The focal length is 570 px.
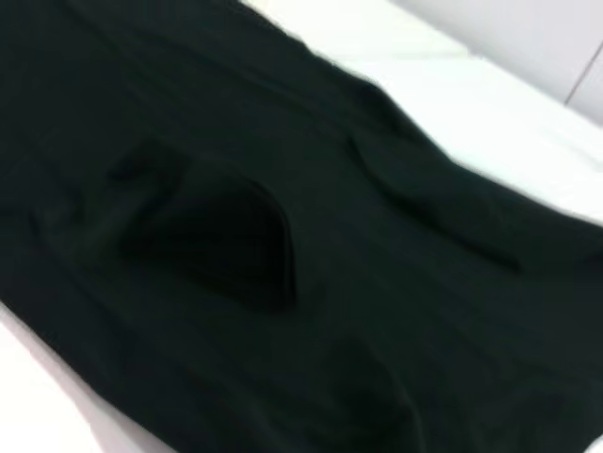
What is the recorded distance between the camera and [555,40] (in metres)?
0.910

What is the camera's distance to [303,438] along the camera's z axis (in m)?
0.280

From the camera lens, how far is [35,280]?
291mm

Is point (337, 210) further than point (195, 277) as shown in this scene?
Yes

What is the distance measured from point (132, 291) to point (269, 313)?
0.258 ft

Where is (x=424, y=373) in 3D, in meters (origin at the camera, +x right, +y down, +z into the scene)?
(0.075, 0.084, 0.334)

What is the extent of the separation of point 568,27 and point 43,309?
2.924 ft

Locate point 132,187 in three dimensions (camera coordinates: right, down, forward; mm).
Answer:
(-103, -27, 365)

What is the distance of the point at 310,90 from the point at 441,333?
0.326 metres

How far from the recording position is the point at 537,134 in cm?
75.1

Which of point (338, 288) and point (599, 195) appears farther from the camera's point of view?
point (599, 195)

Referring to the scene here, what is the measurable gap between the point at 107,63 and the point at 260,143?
5.96 inches

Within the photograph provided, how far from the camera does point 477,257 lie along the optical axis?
0.456 meters

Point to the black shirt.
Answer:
[284, 237]

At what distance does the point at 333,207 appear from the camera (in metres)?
0.447

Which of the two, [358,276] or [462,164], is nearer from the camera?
[358,276]

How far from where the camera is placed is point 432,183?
0.503m

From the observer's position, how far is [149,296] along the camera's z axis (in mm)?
314
